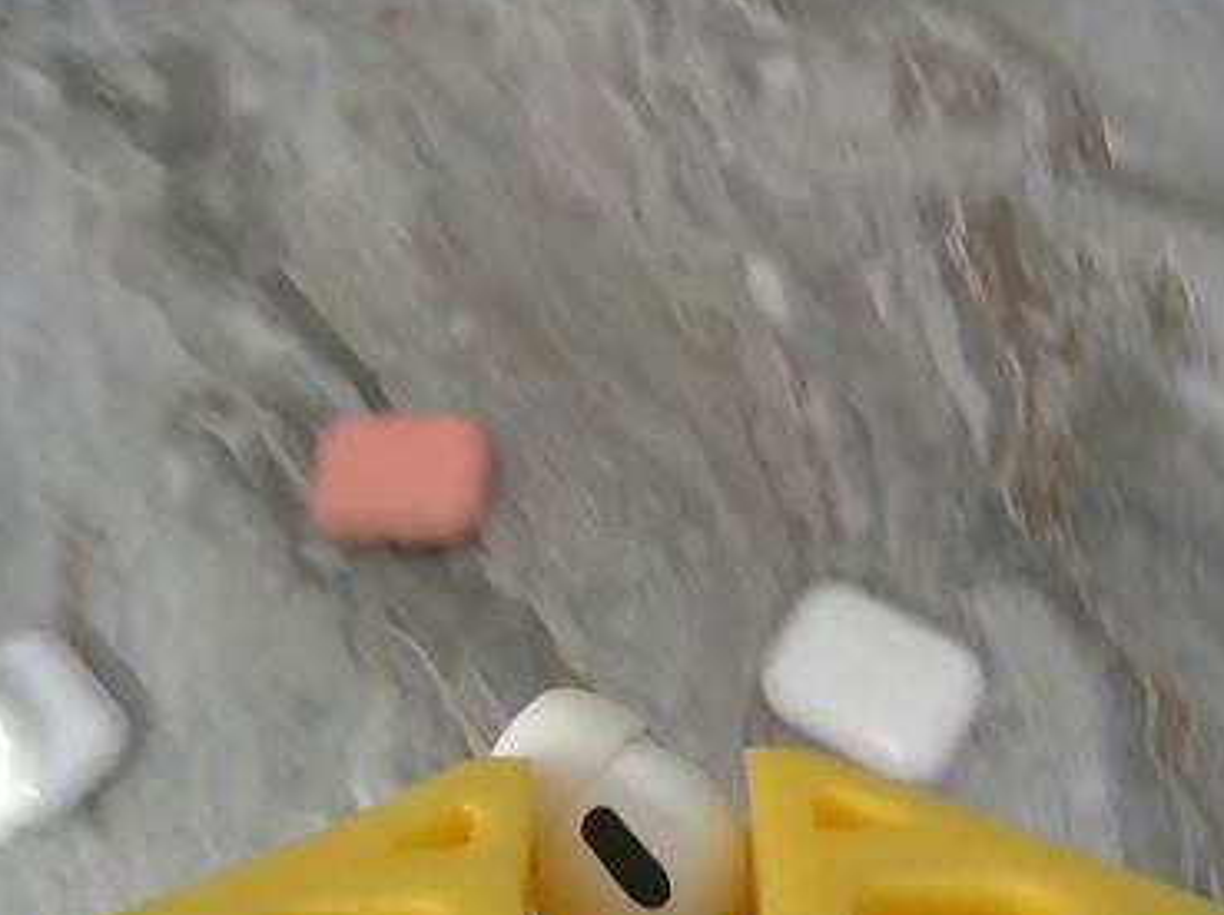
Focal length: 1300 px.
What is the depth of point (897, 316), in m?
0.459
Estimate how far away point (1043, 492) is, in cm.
41.1
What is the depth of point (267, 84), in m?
0.583
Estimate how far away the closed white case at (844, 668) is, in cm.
35.5
